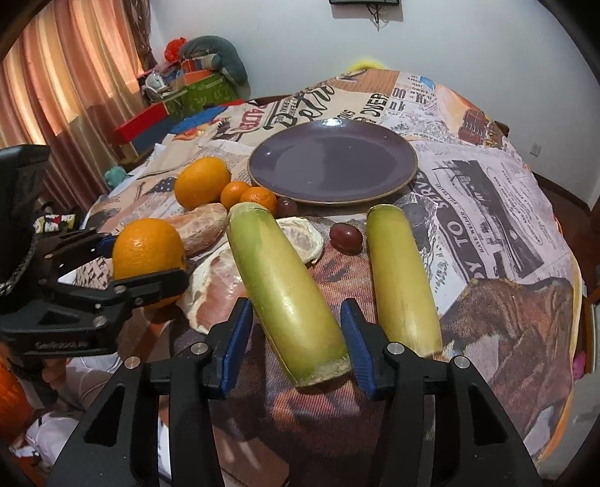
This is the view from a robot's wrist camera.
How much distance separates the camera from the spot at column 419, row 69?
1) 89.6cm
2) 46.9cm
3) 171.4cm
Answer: 1) 89.6cm
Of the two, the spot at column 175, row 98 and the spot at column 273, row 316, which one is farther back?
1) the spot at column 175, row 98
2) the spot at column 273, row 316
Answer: 1) the spot at column 175, row 98
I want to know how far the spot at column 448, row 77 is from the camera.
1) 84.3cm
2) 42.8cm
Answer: 1) 84.3cm
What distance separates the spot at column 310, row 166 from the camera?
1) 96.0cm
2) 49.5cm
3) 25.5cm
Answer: 3) 25.5cm
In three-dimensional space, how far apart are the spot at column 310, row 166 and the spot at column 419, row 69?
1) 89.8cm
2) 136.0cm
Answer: 2) 136.0cm
